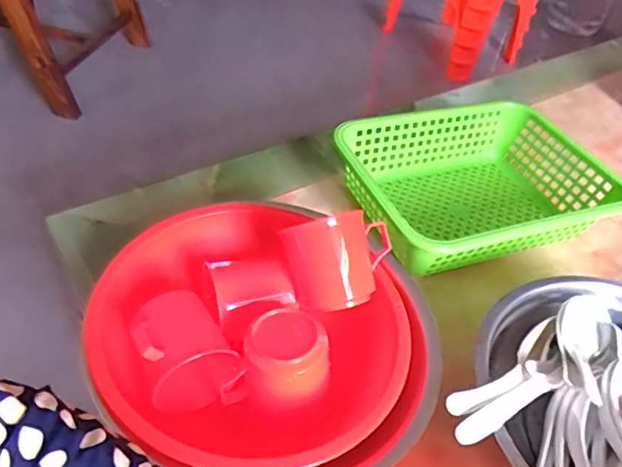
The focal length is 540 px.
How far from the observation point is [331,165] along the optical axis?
76.1 cm

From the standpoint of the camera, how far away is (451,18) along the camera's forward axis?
2333 mm

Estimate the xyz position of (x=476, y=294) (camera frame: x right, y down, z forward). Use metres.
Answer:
(0.187, 0.069, 0.639)

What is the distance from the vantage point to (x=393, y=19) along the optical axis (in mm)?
2265

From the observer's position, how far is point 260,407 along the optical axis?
426mm

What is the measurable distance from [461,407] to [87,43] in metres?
1.666

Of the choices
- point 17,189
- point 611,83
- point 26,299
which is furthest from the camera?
point 26,299

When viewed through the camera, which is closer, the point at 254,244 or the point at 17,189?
the point at 254,244

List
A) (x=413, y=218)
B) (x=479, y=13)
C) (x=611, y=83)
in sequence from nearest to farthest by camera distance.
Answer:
(x=413, y=218), (x=611, y=83), (x=479, y=13)

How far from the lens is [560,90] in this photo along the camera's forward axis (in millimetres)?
992

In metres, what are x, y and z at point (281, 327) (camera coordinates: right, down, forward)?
(-0.024, 0.073, 0.428)

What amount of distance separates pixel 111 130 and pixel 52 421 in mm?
1388

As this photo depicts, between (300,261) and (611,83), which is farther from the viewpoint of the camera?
(611,83)

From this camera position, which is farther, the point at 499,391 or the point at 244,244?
the point at 244,244

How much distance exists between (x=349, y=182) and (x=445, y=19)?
193.7 centimetres

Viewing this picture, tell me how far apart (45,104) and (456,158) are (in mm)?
1310

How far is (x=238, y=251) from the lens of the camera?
1.766ft

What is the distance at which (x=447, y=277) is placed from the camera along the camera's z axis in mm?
632

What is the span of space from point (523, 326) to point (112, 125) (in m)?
1.334

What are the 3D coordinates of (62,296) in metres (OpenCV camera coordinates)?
(-0.750, 0.188, 1.596)

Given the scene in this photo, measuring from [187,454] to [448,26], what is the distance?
2351 mm

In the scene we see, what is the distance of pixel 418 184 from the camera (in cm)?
71.9

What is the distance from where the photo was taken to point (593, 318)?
0.530 m
